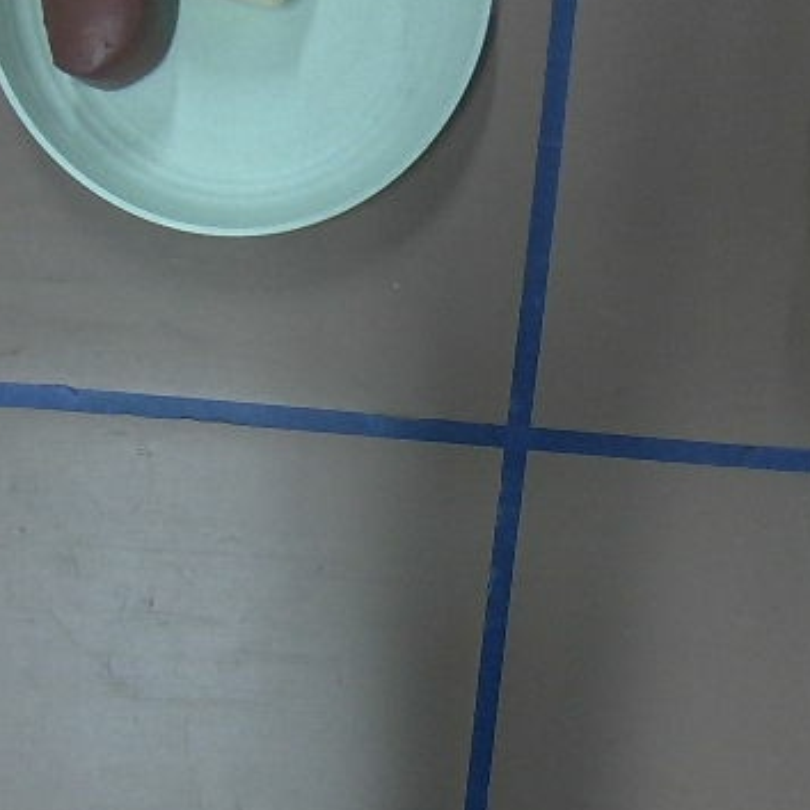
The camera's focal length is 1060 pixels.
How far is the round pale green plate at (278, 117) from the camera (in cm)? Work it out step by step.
Physical span ≈ 17.7 cm
Edges: (5, 91), (463, 91)
Span in pixels = 463 − 5 = 458 px
Depth = focal length × physical span ÷ span in pixels = 1060 × 17.7 ÷ 458 = 41.0 cm
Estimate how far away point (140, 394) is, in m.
0.452
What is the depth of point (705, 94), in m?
0.434
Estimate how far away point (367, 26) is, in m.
0.428
